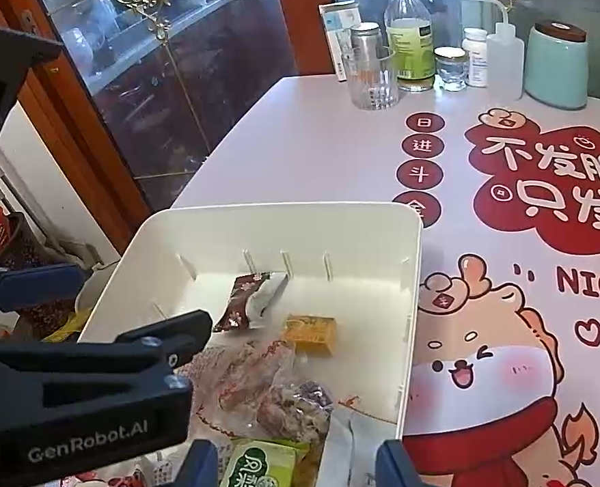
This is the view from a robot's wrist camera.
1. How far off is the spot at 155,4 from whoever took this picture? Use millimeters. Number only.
778
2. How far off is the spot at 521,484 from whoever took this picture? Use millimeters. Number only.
220
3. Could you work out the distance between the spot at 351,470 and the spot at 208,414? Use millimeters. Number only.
127
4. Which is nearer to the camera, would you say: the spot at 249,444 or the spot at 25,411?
spot at 25,411
